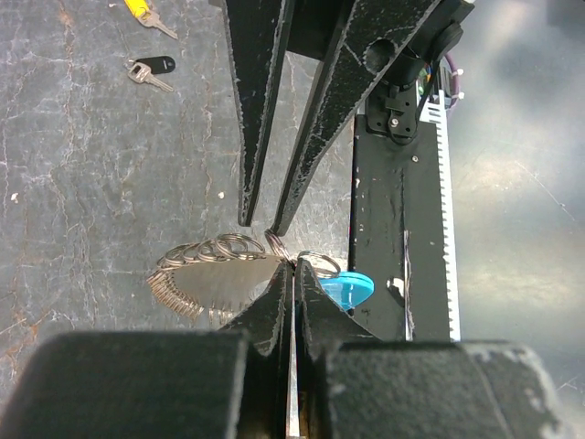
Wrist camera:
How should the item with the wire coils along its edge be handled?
Grip it gently so the thin wire coils don't get bent or snagged.
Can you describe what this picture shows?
Black gripper jaws are close to a wire-coiled object with a blue part near it, while two keys, one with a yellow tag and one with a black tag, lie farther off.
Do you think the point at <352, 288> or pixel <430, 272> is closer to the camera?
The point at <352, 288>.
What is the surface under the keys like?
It is a worn grey surface with cracks, scratches and some brownish stains.
